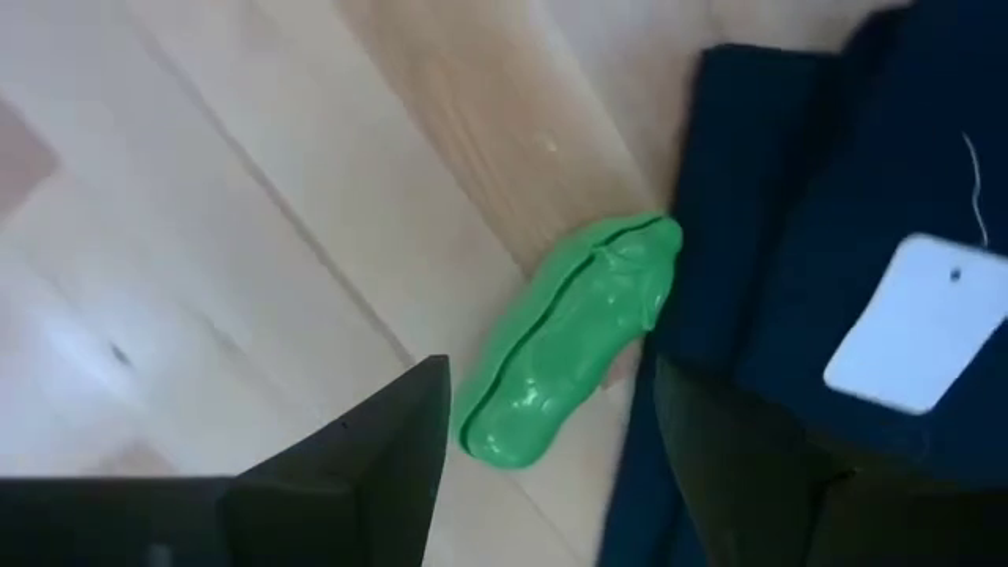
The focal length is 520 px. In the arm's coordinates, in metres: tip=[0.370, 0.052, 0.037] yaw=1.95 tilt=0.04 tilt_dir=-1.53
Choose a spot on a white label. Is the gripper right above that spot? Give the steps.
White label: pixel (922, 323)
Going straight down, the gripper lands at: (550, 323)
Error right in the image ≈ 0.109 m
Error up in the image ≈ -0.005 m
Image right, in the arm's axes = (cos(yaw), sin(yaw)) = (cos(1.95), sin(1.95)) = (-0.370, 0.929)
Image up, in the arm's axes = (-sin(yaw), cos(yaw)) = (-0.929, -0.370)
Move = error right · image right + error up · image up = 0.109 · (-0.370, 0.929) + (-0.005) · (-0.929, -0.370) = (-0.036, 0.103) m
Target = tip + move = (0.370, 0.052) + (-0.036, 0.103) = (0.334, 0.155) m
Length of the move = √((-0.036)² + 0.103²) = 0.109 m
Lined up (within 0.02 m)? 0.109 ≥ 0.02, so no
